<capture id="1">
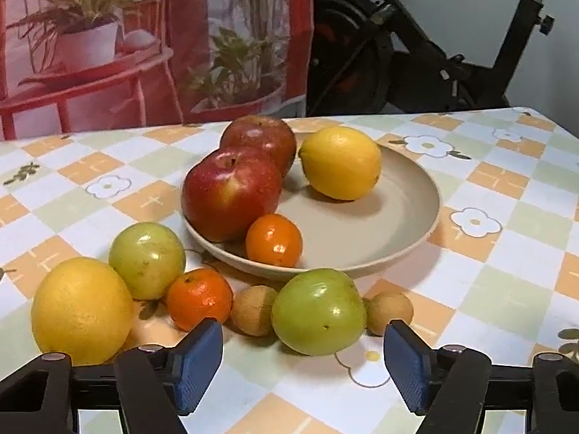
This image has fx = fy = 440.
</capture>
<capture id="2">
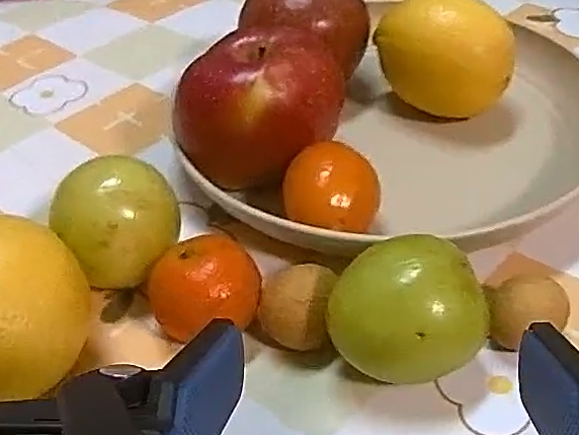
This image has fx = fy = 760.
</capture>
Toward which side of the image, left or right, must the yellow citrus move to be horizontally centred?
Right
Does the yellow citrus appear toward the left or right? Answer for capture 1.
Left
